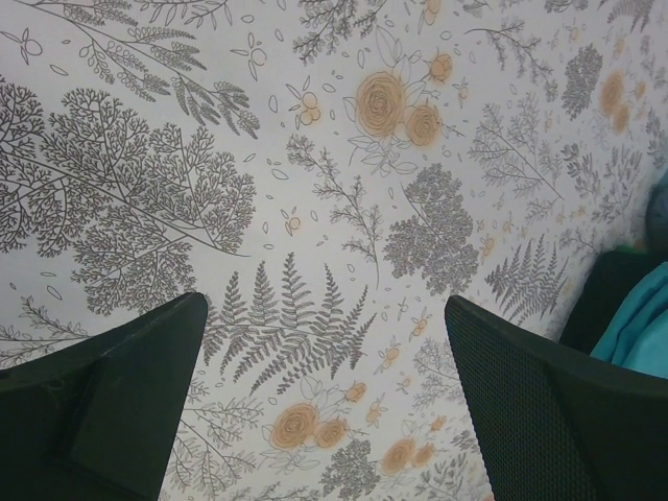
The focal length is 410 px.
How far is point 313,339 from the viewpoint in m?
0.290

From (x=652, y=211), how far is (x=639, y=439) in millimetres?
604

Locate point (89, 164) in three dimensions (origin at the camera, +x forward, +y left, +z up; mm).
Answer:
(184, 107, 41)

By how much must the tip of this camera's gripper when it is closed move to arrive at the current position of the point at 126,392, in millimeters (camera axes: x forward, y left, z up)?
(-55, 45, -14)

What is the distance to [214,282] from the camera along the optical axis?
0.236 metres

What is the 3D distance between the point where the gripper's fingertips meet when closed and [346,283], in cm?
14.1

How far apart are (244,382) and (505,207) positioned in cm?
26.4

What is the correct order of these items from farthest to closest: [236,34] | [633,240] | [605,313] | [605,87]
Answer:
1. [633,240]
2. [605,313]
3. [605,87]
4. [236,34]

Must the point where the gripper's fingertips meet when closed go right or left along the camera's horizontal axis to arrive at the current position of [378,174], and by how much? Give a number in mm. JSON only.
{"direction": "right", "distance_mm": 36}

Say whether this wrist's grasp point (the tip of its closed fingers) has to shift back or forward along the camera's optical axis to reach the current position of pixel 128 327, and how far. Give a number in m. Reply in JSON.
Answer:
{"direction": "back", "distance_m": 0.042}

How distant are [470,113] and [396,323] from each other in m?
0.170

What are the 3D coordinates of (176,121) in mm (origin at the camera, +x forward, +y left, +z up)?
(198, 72, 64)

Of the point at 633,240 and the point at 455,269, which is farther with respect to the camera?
the point at 633,240

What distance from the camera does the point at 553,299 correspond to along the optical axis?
46.6cm

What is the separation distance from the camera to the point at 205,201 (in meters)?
0.218

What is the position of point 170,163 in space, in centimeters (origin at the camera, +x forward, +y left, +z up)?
(20.3, 7.7, 4.5)

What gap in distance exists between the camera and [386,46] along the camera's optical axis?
246mm

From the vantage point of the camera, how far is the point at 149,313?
120 mm

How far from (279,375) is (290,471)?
96 mm

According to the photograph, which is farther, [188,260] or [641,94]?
[641,94]

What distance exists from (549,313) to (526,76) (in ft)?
0.909

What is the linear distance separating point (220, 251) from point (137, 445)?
0.466 ft

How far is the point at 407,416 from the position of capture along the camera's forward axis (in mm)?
384

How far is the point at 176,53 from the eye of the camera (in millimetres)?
189

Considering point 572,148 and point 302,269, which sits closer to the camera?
point 302,269

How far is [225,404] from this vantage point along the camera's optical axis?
0.875ft

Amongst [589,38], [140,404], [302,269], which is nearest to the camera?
[140,404]
